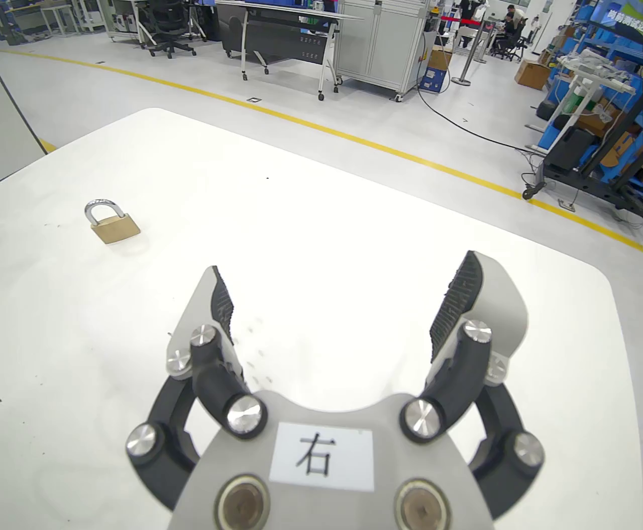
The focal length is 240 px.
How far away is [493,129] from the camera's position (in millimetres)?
2566

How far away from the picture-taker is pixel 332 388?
8.89 inches

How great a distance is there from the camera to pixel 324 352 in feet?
0.808

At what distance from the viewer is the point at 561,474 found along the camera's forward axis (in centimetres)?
19.2

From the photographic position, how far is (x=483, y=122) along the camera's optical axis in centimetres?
266.9

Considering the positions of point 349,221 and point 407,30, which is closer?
point 349,221

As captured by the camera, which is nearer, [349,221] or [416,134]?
[349,221]

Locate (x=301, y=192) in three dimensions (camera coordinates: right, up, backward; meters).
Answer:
(-0.041, 0.100, -0.397)

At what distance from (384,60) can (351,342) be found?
3.368 m

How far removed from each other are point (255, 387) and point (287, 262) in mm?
147

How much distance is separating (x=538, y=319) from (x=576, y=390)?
0.085 meters

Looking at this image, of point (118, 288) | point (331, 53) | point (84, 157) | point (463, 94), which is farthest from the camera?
point (463, 94)

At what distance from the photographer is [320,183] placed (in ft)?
1.357

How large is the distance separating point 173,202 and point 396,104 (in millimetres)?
3090

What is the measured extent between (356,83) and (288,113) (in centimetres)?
141.2

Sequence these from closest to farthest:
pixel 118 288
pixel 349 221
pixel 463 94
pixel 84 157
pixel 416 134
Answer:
pixel 118 288, pixel 349 221, pixel 84 157, pixel 416 134, pixel 463 94

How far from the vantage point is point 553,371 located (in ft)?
0.825

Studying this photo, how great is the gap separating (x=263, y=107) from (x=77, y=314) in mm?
2722

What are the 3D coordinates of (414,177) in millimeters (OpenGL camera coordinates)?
(669, 572, -1822)

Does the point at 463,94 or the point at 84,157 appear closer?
the point at 84,157

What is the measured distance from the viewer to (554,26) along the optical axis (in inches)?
194.95

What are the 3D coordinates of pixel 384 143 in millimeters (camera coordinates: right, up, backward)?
(513, 974, -2123)

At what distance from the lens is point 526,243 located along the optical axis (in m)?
0.369
